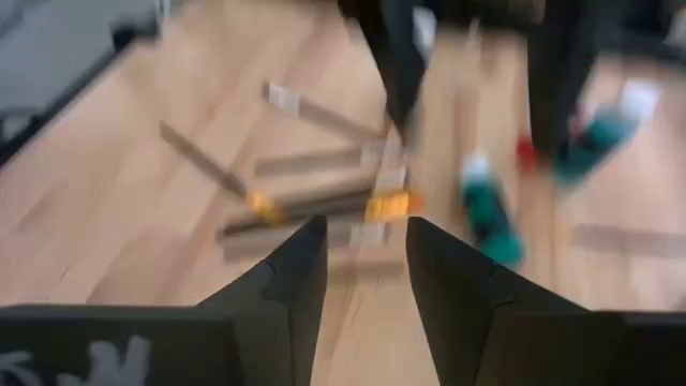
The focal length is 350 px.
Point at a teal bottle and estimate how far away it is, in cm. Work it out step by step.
Position in the image: (496, 236)
Opposite edges: (469, 222), (504, 208)
Size in the image = √((504 − 469)² + (222 − 208)²) = 38 px
Actual size ≈ 3.0 cm
Distance from the camera = focal length × actual size ÷ size in the image = 350 × 3.0 ÷ 38 = 27.6 cm
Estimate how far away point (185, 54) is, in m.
0.424
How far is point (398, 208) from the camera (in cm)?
31.2
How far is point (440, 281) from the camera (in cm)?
7.9
